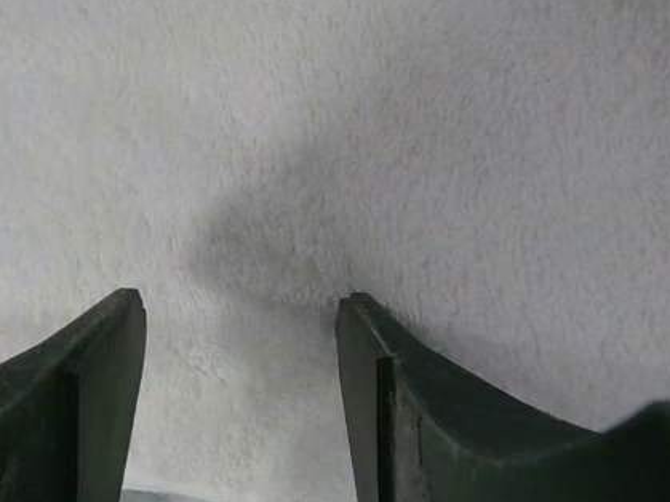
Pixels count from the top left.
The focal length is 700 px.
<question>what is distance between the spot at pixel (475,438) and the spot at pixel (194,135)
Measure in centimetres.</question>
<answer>approx 11.3 centimetres</answer>
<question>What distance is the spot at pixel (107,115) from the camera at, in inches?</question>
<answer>Close to 6.7 inches.</answer>
